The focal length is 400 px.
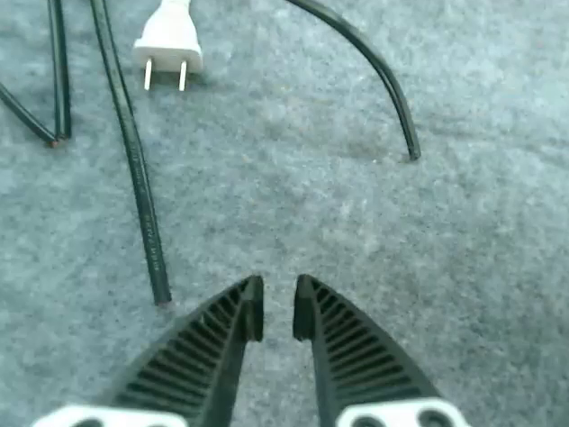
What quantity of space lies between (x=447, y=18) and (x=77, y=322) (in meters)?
0.195

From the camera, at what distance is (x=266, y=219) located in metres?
0.148

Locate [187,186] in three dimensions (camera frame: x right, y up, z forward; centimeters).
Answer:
(-3.5, 1.0, 14.7)

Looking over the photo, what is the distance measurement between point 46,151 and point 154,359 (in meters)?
0.095

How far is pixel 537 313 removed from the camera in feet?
0.502

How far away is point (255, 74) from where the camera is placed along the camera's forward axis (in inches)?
6.44

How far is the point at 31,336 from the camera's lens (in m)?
0.128

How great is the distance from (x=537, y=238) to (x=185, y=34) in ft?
0.520

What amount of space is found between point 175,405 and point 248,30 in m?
0.144

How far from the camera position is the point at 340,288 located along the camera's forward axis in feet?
0.478

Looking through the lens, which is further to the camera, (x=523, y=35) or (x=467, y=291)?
(x=523, y=35)

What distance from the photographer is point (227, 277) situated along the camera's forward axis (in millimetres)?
141

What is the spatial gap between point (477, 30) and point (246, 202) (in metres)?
0.136

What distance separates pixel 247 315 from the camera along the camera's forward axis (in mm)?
108

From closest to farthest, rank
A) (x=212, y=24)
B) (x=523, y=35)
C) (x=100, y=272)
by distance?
(x=100, y=272), (x=212, y=24), (x=523, y=35)

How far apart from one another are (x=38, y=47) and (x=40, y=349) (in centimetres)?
10.8

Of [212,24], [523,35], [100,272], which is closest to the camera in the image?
[100,272]

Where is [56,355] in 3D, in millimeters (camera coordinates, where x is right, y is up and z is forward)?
(-71, -44, 128)

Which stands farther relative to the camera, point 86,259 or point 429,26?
point 429,26

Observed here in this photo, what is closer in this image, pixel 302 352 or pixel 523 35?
pixel 302 352

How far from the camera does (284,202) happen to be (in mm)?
151

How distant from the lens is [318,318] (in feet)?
0.329

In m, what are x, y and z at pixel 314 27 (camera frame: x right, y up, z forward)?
(0.013, 0.079, 0.174)
